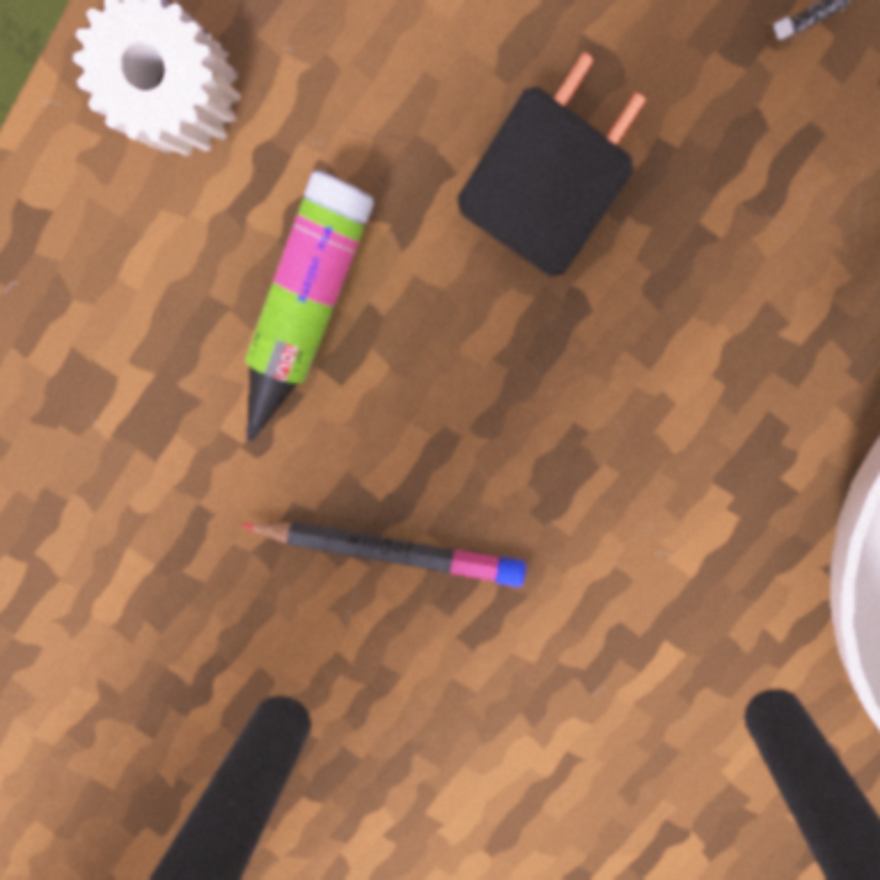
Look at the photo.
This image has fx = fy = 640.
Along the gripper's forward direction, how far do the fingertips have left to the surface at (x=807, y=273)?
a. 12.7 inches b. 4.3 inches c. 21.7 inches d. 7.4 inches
b.

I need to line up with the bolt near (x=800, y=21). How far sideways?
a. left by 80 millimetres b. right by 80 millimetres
b.

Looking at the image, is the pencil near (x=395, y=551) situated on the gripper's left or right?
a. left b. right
a.

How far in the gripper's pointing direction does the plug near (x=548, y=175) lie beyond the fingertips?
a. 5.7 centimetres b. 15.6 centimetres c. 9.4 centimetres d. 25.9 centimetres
c.

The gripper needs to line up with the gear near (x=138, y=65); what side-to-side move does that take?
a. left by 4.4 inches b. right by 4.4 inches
a.

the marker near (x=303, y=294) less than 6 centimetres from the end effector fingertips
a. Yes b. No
b.

